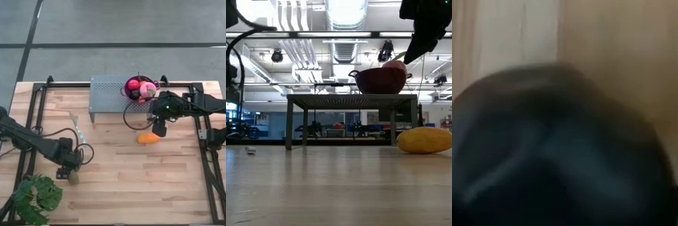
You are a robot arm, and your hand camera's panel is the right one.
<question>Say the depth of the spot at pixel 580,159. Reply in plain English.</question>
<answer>The distance between the lens and the spot at pixel 580,159 is 8.5 centimeters.</answer>
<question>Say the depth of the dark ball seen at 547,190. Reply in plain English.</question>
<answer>The dark ball seen at 547,190 is at a depth of 8.4 centimeters.</answer>
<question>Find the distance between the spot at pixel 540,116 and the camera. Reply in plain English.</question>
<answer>The spot at pixel 540,116 is at a depth of 8.6 centimeters.</answer>
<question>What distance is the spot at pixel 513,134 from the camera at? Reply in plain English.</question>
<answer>The depth of the spot at pixel 513,134 is 8.5 centimeters.</answer>
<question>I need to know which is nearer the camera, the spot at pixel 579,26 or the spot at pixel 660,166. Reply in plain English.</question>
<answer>Of the spot at pixel 579,26 and the spot at pixel 660,166, the lower depth value goes to the spot at pixel 660,166.</answer>
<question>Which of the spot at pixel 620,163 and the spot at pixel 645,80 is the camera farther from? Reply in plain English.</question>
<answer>When the spot at pixel 620,163 and the spot at pixel 645,80 are compared by camera distance, the farther is the spot at pixel 645,80.</answer>
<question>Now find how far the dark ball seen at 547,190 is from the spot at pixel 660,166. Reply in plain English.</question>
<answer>Measured point to point, the spot at pixel 660,166 and the dark ball seen at 547,190 are 2.5 centimeters apart.</answer>
